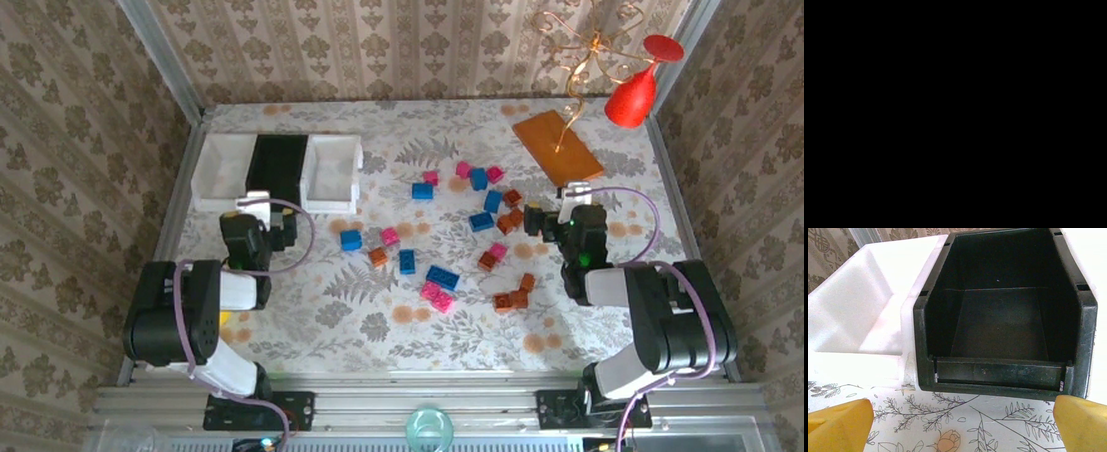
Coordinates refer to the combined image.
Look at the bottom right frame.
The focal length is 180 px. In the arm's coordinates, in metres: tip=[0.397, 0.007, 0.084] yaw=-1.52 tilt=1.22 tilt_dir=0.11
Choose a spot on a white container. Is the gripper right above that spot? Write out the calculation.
White container: at (860, 312)
Going straight down, the gripper lands at: (975, 442)
Error right in the picture ≈ -0.137 m
Error up in the picture ≈ 0.148 m
Picture right, in the arm's axes = (cos(yaw), sin(yaw)) = (cos(-1.52), sin(-1.52)) = (0.051, -0.999)
Picture up, in the arm's axes = (-sin(yaw), cos(yaw)) = (0.999, 0.051)
Move = error right × picture right + error up × picture up = -0.137 × (0.051, -0.999) + 0.148 × (0.999, 0.051) = (0.141, 0.144) m
Target = tip + move = (0.397, 0.007) + (0.141, 0.144) = (0.538, 0.151) m
Distance to move = √(0.141² + 0.144²) = 0.202 m
Lined up (within 0.02 m)? 0.202 ≥ 0.02, so no
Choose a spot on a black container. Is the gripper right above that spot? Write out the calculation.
Black container: at (1004, 321)
Going straight down, the gripper lands at: (975, 442)
Error right in the picture ≈ 0.044 m
Error up in the picture ≈ 0.127 m
Picture right, in the arm's axes = (cos(yaw), sin(yaw)) = (cos(-1.52), sin(-1.52)) = (0.051, -0.999)
Picture up, in the arm's axes = (-sin(yaw), cos(yaw)) = (0.999, 0.051)
Move = error right × picture right + error up × picture up = 0.044 × (0.051, -0.999) + 0.127 × (0.999, 0.051) = (0.129, -0.037) m
Target = tip + move = (0.397, 0.007) + (0.129, -0.037) = (0.526, -0.030) m
Distance to move = √(0.129² + (-0.037)²) = 0.134 m
Lined up (within 0.02 m)? 0.134 ≥ 0.02, so no
